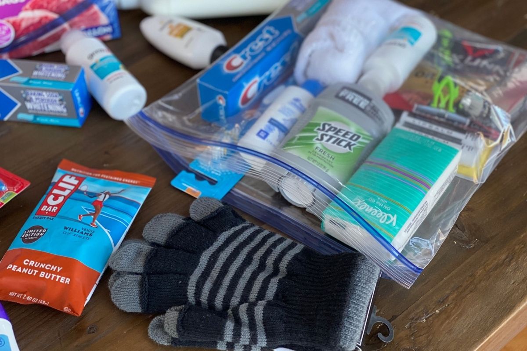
camera range to the small white travel bottle at (105, 75): 72.3cm
straight-line distance the small white travel bottle at (105, 75) to the blue zipper seal on bag at (297, 173): 20.4cm
the white bottle with blue cap at (277, 120) camera range: 69.8cm
the blue zipper seal on bag depth estimate: 63.8cm
